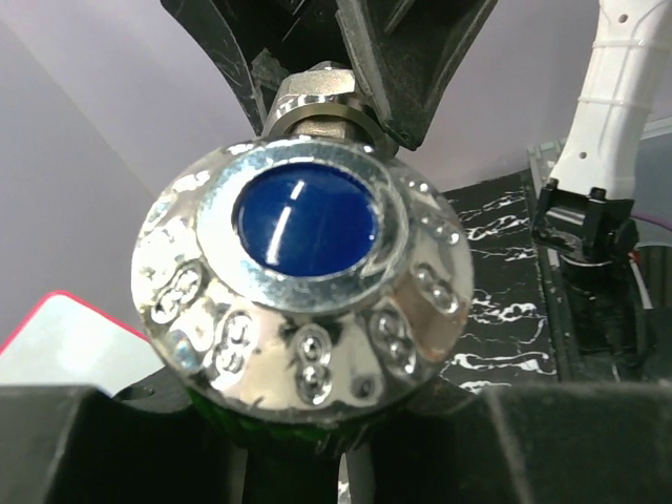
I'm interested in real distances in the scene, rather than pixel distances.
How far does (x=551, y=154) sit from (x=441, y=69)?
2.218 feet

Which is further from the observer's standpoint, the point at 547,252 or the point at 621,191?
the point at 547,252

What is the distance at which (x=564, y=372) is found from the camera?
49.7 cm

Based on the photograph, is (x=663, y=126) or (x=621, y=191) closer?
(x=621, y=191)

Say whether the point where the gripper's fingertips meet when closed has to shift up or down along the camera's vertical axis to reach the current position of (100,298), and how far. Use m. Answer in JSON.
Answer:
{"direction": "down", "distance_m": 0.068}

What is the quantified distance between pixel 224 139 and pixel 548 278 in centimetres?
59.1

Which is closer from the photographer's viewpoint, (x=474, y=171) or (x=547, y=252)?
(x=547, y=252)

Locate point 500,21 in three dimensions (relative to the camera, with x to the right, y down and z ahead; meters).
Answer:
(0.222, -0.313, 0.629)

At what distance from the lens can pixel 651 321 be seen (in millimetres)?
496

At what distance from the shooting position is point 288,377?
0.123 ft

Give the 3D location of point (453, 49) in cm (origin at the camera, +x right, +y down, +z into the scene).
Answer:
(3.6, -6.3, 14.4)

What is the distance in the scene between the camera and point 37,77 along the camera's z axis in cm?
77.9

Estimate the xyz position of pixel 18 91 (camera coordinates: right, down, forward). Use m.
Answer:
(-0.549, -0.277, 0.745)

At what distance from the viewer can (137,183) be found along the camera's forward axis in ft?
3.098

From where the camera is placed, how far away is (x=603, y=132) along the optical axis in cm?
43.9

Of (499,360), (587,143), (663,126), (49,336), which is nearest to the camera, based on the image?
(587,143)

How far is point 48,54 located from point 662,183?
98.5 cm

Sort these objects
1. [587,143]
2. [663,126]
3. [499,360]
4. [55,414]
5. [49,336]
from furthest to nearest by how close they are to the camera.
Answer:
[663,126], [49,336], [499,360], [587,143], [55,414]

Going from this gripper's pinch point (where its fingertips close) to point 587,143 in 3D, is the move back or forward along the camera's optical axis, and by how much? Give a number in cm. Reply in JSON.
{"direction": "forward", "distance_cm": 30.1}

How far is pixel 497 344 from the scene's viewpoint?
0.552 meters

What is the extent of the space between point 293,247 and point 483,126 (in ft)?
2.499

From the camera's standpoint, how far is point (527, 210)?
684 millimetres

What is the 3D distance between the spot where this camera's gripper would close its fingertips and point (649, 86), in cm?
43.7

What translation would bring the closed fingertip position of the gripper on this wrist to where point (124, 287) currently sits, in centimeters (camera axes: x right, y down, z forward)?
(-40.7, 5.0, 72.1)

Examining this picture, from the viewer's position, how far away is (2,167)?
0.699 m

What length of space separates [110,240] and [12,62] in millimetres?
348
